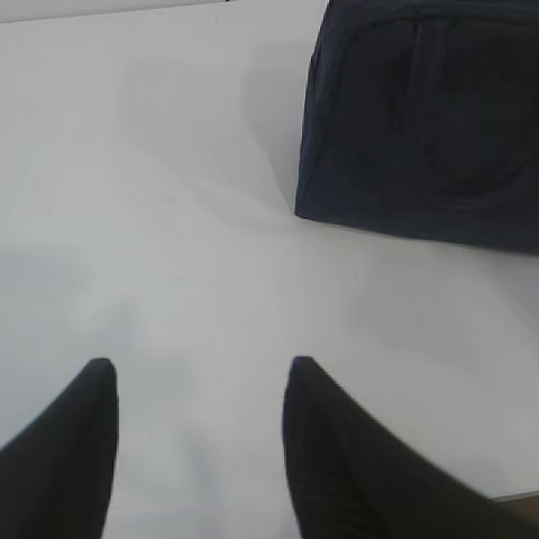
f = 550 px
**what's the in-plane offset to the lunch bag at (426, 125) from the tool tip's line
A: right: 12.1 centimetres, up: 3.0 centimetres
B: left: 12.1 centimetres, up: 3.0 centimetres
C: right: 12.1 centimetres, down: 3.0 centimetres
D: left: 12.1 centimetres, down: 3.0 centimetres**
A: right: 12.1 centimetres, up: 3.0 centimetres

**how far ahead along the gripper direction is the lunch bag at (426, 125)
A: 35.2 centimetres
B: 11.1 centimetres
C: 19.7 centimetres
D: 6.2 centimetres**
C: 19.7 centimetres

